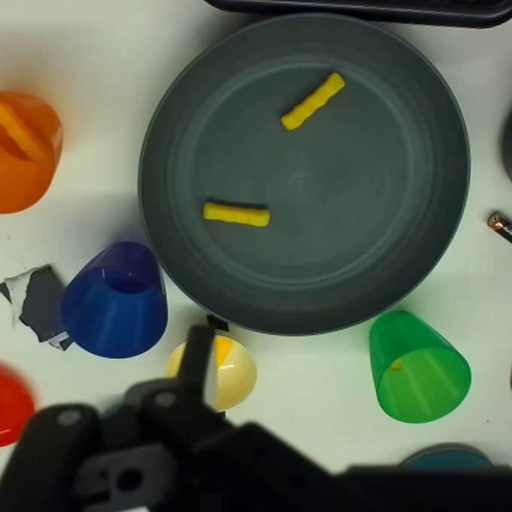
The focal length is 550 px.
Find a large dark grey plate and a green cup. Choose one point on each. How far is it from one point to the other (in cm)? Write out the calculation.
Large dark grey plate: pixel (342, 226), depth ≈ 46.7 cm
Green cup: pixel (419, 376), depth ≈ 50.5 cm
Offset in the image plane ≈ 15.4 cm
Depth offset = 50.5 − 46.7 = 3.8 cm
Total distance = √(offset in the image plane² + depth offset²) = √(15.4² + 3.8²) = 15.9 cm
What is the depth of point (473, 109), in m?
0.432
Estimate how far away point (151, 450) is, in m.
0.111
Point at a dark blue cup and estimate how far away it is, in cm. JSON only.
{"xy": [114, 313], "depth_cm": 41.7}
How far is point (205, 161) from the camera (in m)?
0.436
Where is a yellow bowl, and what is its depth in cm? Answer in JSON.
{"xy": [235, 379], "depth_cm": 50.9}
